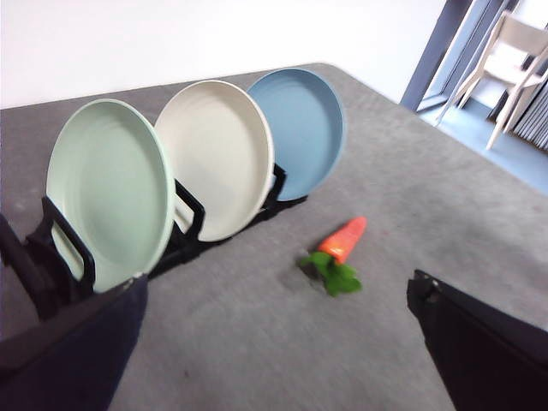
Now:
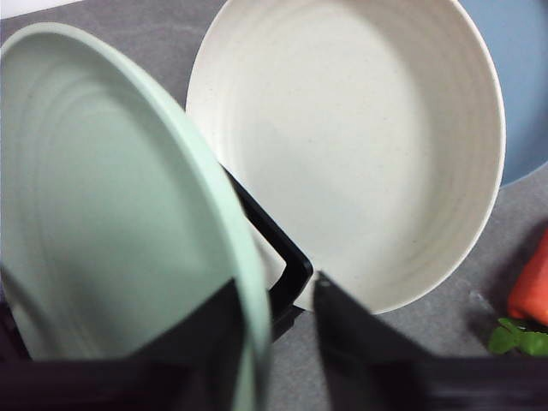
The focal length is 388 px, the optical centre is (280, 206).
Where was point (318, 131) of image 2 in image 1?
[212, 155]
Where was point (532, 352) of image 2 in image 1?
[316, 261]
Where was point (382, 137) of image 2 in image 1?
[237, 155]
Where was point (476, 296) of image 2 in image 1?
[304, 251]
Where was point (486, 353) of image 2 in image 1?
[304, 274]
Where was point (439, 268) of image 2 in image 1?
[257, 204]
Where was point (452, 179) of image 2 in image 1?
[260, 168]
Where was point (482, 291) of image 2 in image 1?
[307, 249]
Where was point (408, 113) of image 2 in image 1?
[246, 144]
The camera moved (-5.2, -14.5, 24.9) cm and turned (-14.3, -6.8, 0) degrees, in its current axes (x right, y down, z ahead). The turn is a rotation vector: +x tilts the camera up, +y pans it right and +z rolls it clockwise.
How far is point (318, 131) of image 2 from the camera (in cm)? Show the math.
Match in image 1: (212, 155)
Lens distortion: small
With the camera's turn undone = (212, 155) rotated by (14.3, 6.8, 0) degrees = (256, 52)
Shift in y = 52 - 131 = -79 px
Pixels from centre = 52 - 206 = -154 px
Depth = (focal length * move down - pixels from centre * move ahead) / shift = (388 * (-14.5) - (-154) * 24.9) / (-79) = (-5626 - (-3834.6)) / (-79) = -1791.4 / (-79) = 22.7 cm
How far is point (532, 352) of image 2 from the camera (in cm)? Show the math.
Match in image 1: (316, 261)
Lens distortion: small
With the camera's turn undone = (316, 261) rotated by (14.3, 6.8, 0) degrees = (363, 164)
Shift in y = 164 - 352 = -188 px
Pixels from centre = 164 - 206 = -42 px
Depth = (focal length * move down - pixels from centre * move ahead) / shift = (388 * (-14.5) - (-42) * 24.9) / (-188) = (-5626 - (-1045.8)) / (-188) = -4580.2 / (-188) = 24.4 cm
